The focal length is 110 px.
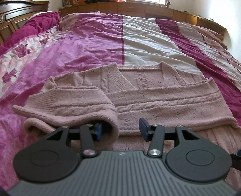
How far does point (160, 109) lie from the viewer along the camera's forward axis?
0.647 feet

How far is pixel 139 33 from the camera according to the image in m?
0.589

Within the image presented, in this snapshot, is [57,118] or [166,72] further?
[166,72]

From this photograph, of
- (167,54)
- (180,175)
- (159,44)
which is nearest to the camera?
(180,175)

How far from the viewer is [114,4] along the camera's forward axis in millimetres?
1624

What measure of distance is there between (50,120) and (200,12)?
3227 millimetres

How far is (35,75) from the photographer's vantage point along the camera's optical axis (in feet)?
0.950

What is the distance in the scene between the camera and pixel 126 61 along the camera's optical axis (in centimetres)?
36.4

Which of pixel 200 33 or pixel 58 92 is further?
pixel 200 33

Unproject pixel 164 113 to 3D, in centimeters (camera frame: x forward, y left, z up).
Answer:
(19.3, -7.8, -3.8)

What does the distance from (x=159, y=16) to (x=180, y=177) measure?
96.34 inches

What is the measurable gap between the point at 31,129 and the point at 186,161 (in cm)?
20.7

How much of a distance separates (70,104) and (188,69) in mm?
381

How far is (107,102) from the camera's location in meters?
0.185

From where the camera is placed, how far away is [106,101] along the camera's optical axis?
0.609 feet

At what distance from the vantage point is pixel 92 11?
1.657 metres

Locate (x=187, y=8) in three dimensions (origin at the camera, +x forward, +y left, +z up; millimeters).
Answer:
(1865, -1669, 2144)
